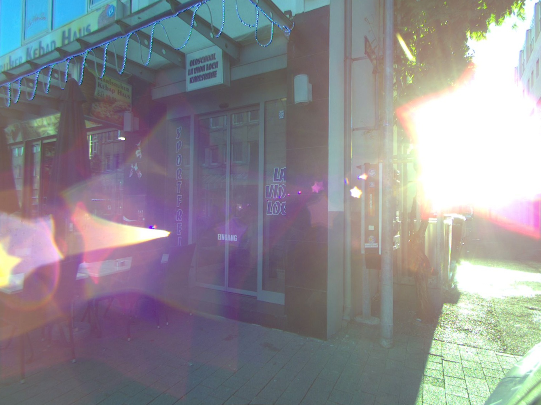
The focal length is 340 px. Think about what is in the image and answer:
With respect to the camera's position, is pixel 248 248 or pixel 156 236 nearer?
pixel 156 236

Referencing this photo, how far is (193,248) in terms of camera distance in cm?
598

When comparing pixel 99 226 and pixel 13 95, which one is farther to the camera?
pixel 99 226

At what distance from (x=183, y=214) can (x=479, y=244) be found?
1583 cm

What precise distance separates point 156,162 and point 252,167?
223cm

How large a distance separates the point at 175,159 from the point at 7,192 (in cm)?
243

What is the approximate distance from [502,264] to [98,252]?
1087 cm

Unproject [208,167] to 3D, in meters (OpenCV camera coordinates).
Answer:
(-1.24, -0.67, 6.65)

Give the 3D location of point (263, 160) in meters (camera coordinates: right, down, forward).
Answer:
(-0.10, -0.55, 4.53)

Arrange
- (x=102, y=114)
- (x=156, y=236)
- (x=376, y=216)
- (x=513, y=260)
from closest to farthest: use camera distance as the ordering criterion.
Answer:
(x=376, y=216) < (x=102, y=114) < (x=156, y=236) < (x=513, y=260)

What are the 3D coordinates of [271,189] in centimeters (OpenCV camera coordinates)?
(1, -17, 448)

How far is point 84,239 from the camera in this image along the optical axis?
5061 millimetres

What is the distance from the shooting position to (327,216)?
144 inches

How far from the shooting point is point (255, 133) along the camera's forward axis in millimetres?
7062

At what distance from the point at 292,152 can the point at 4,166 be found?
4155 mm

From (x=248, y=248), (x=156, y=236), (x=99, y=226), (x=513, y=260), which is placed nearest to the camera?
(x=156, y=236)

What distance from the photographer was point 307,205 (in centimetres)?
375

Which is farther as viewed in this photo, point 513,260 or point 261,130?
point 513,260

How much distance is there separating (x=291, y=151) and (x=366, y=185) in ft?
3.21

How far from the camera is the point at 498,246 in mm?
15510

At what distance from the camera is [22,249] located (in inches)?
200

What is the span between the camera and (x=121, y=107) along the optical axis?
17.0 feet

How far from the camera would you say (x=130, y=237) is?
5.06 m
